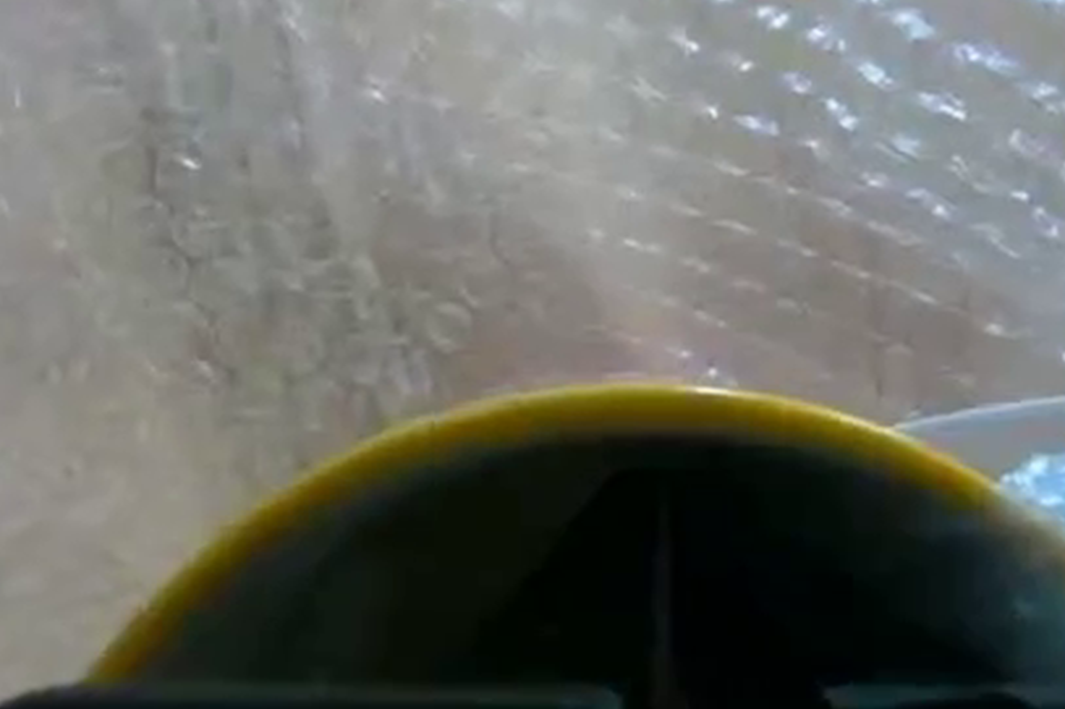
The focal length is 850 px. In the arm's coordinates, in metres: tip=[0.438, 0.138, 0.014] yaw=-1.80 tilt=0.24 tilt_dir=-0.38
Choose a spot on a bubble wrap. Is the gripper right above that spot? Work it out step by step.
Bubble wrap: at (249, 176)
Going straight down, the gripper lands at: (664, 475)
Offset right in the image ≈ -0.062 m
Offset up in the image ≈ 0.045 m
Image right, in the arm's axes = (cos(yaw), sin(yaw)) = (cos(-1.80), sin(-1.80)) = (-0.227, -0.974)
Image up, in the arm's axes = (-sin(yaw), cos(yaw)) = (0.974, -0.227)
Move = offset right · image right + offset up · image up = -0.062 · (-0.227, -0.974) + 0.045 · (0.974, -0.227) = (0.058, 0.050) m
New position = tip + move = (0.438, 0.138) + (0.058, 0.050) = (0.496, 0.188) m
Distance to move = √(0.058² + 0.050²) = 0.077 m
Lined up (within 0.02 m)? 0.077 ≥ 0.02, so no
